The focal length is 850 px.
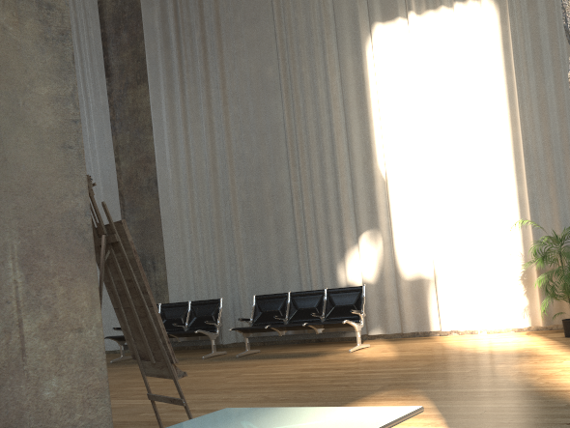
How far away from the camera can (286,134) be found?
12.8 meters

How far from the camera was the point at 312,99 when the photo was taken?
12.6 m

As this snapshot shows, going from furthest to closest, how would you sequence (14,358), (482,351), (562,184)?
(562,184) > (482,351) > (14,358)

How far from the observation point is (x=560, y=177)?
10655 millimetres

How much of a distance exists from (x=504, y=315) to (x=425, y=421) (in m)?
5.70

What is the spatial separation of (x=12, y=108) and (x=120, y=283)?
4.72 ft

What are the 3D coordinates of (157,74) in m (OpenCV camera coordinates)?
(-2.07, -2.26, 14.20)

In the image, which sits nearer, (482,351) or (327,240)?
(482,351)

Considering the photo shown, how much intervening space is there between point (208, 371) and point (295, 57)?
198 inches

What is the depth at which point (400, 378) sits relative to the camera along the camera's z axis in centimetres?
792

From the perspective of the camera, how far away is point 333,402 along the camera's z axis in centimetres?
691

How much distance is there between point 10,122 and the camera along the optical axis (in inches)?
182

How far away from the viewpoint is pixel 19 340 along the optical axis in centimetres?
448

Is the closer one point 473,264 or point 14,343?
point 14,343

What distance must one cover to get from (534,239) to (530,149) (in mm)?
1159

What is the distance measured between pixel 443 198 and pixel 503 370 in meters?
4.18

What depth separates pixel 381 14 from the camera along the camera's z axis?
12027 millimetres

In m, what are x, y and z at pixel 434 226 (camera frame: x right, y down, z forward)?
(2.03, 0.17, 11.49)

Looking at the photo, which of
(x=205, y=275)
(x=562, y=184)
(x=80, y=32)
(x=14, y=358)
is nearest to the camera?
(x=14, y=358)

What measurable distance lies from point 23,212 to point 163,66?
32.1 feet

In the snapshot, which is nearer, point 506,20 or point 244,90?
point 506,20

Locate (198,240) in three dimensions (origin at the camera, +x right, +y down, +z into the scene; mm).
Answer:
(-1389, 429, 13751)

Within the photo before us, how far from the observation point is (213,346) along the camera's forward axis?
40.3 feet
